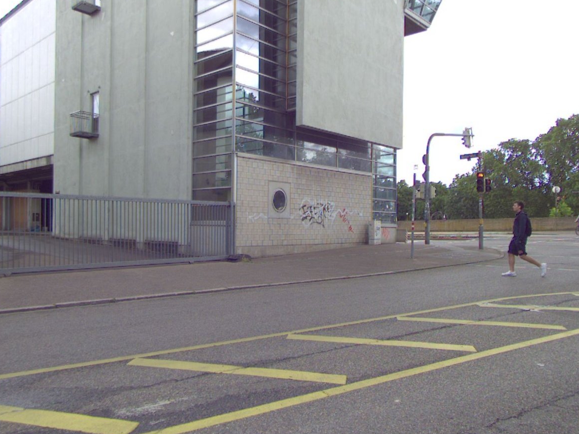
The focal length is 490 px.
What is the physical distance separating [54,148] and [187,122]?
37.8ft

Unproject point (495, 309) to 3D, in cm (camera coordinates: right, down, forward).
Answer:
(314, 138, 795)

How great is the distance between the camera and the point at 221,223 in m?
17.6

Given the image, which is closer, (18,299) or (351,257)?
(18,299)

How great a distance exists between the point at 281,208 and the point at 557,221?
35.7m

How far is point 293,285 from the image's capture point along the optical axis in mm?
10662

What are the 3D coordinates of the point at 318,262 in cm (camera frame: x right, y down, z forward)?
(87, 136, 1544)

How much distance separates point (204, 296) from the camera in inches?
362

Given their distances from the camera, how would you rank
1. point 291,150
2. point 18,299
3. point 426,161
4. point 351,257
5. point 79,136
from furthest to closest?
point 426,161, point 79,136, point 291,150, point 351,257, point 18,299

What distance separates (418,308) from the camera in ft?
26.1

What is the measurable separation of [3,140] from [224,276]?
31505mm

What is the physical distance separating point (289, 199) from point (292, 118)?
318 cm

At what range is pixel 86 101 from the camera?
24006 millimetres

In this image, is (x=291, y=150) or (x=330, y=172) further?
(x=330, y=172)

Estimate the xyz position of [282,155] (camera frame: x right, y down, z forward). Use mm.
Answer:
(-318, -2360, 19589)

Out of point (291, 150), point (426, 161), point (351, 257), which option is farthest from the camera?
point (426, 161)

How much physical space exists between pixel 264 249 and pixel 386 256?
451 cm

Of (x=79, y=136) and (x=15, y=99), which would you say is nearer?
(x=79, y=136)

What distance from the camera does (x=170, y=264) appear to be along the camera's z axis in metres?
14.1

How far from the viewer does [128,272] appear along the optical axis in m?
12.0

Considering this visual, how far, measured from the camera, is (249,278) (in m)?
11.7

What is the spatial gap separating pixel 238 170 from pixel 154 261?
185 inches

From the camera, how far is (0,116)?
35.6 metres
